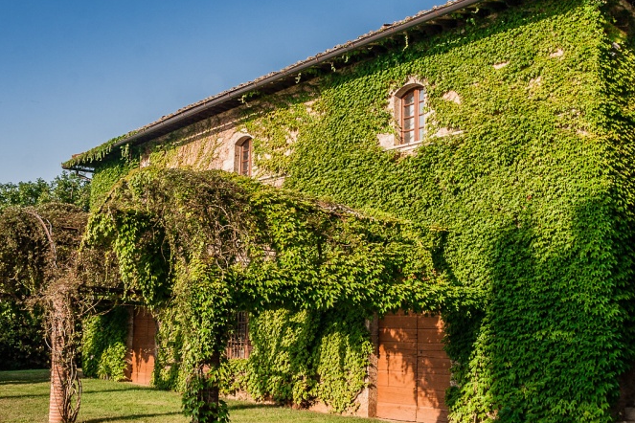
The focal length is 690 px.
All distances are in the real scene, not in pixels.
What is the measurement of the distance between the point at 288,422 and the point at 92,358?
36.8 feet

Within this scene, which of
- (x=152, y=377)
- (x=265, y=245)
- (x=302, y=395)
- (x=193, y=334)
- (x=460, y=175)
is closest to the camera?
(x=193, y=334)

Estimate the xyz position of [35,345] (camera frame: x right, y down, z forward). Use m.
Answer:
(-9.51, 4.54, 23.30)

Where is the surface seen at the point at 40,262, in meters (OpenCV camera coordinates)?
(-5.17, 0.96, 12.89)

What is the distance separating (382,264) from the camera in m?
10.2

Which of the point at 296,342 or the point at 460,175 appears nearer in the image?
the point at 460,175

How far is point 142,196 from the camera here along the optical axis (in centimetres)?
933

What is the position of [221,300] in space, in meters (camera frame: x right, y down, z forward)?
(-1.09, 1.01, 7.85)

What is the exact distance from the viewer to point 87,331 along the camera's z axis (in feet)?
69.6

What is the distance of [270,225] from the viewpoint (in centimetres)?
969

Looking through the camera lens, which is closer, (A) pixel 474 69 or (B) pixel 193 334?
(B) pixel 193 334

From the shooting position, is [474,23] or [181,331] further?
[474,23]

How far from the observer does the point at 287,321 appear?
1423cm

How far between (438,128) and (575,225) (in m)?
3.08

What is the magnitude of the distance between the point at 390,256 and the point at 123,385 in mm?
10910

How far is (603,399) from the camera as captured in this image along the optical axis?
9542 millimetres

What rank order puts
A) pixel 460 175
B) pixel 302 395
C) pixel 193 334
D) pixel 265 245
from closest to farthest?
pixel 193 334 → pixel 265 245 → pixel 460 175 → pixel 302 395

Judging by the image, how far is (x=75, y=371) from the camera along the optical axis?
36.4 ft

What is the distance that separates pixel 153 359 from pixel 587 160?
13.1m

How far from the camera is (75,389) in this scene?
456 inches

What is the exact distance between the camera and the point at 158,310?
30.8 ft

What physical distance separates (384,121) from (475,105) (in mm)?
1918

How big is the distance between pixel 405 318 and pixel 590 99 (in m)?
4.89
